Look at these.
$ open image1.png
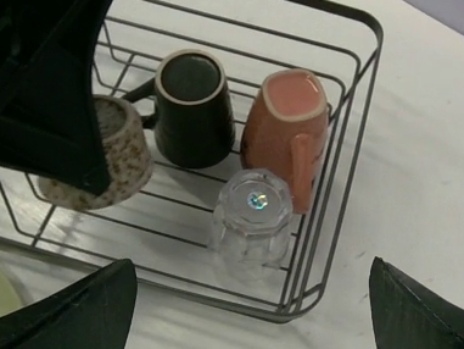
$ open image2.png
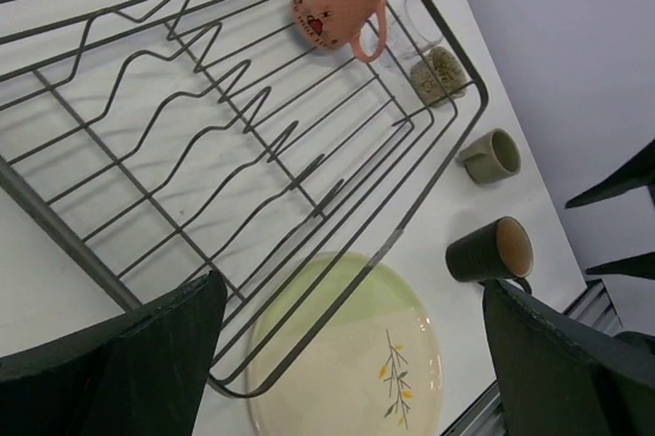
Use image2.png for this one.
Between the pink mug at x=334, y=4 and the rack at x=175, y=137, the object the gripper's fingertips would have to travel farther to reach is the pink mug.
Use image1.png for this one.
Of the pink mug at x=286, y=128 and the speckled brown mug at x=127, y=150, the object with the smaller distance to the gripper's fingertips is the speckled brown mug.
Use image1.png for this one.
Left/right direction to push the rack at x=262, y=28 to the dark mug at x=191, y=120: left.
